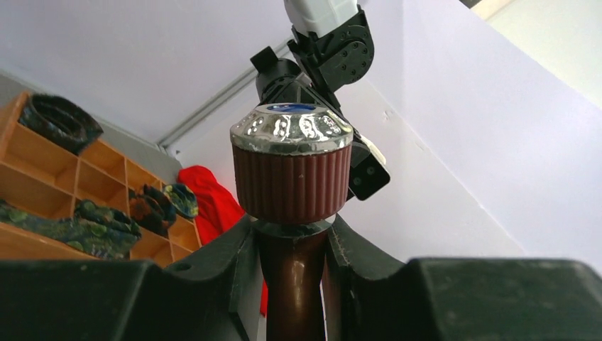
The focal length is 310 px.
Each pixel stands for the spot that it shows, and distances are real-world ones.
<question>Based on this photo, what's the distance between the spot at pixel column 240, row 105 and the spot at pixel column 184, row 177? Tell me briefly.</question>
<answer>11.4 inches or so.</answer>
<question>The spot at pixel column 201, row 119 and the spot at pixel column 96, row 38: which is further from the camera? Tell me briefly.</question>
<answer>The spot at pixel column 201, row 119, by depth.</answer>
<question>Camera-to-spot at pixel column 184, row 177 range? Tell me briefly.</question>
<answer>Roughly 31.8 inches.</answer>
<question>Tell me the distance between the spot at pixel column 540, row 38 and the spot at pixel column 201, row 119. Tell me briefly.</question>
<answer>approx 39.5 inches</answer>
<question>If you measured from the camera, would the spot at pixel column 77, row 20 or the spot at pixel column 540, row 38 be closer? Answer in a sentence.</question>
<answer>The nearer one is the spot at pixel column 77, row 20.</answer>
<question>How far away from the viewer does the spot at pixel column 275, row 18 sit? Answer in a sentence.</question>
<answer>It's roughly 32.9 inches from the lens.</answer>
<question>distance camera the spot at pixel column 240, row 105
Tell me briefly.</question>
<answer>About 37.3 inches from the camera.</answer>
